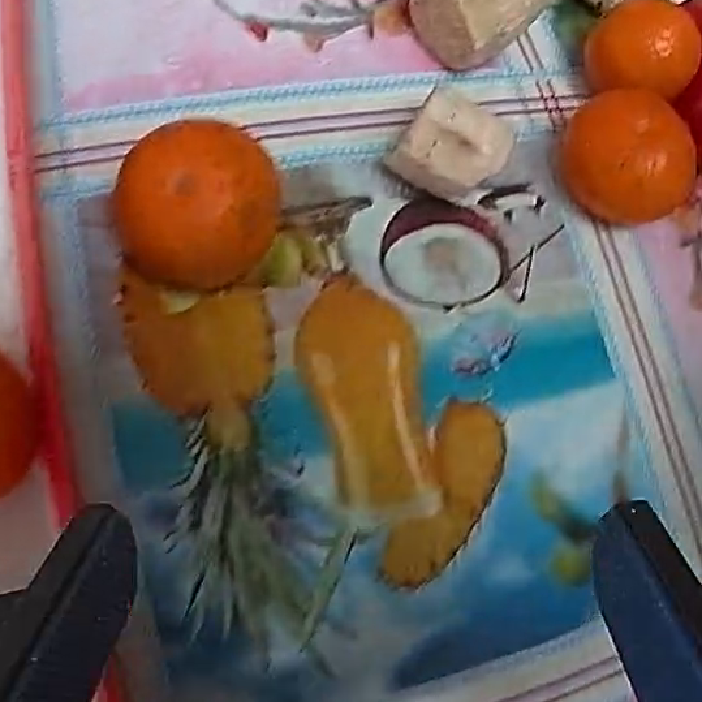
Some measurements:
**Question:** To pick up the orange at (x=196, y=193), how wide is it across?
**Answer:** Measured across, the orange at (x=196, y=193) comes to 3.5 centimetres.

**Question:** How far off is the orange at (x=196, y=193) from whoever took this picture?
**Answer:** The distance between the lens and the orange at (x=196, y=193) is 15.6 centimetres.

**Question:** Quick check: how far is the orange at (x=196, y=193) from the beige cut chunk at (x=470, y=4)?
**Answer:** The orange at (x=196, y=193) and the beige cut chunk at (x=470, y=4) sit about 9.1 centimetres from each other.

